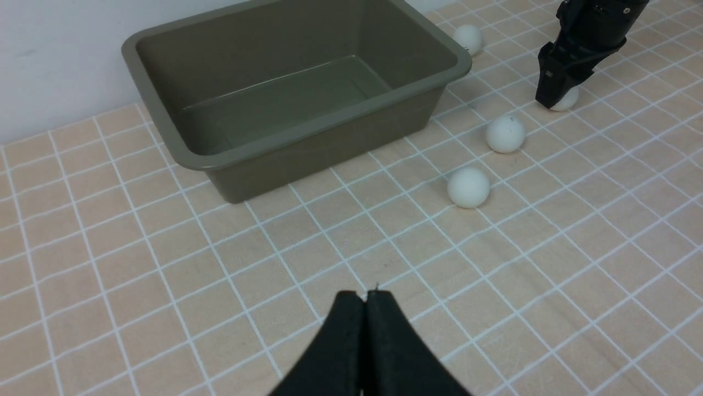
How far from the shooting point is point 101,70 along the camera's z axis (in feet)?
1.821

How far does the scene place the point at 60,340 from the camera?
0.398 meters

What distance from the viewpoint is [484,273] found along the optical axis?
44.8 cm

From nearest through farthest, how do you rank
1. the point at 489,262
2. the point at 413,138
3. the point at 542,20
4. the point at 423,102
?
the point at 489,262 → the point at 423,102 → the point at 413,138 → the point at 542,20

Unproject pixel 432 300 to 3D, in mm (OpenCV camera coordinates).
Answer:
(68, 83, 429)

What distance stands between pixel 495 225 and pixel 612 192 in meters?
0.139

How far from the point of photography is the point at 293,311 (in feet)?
1.375

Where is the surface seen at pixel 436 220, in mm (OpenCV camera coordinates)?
(82, 16, 489)

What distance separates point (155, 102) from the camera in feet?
1.485

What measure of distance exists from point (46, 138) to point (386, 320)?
580 mm

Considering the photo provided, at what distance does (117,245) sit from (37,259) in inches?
2.71

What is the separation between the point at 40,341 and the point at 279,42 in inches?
15.62

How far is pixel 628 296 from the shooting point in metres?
0.436

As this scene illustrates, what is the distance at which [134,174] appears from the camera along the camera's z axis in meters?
0.520

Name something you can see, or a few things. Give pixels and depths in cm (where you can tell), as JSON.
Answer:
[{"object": "box", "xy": [330, 118], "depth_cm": 44.3}, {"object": "free balls", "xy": [468, 38]}]

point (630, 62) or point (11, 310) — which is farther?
point (630, 62)

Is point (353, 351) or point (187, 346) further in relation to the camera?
point (187, 346)

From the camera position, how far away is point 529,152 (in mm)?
560
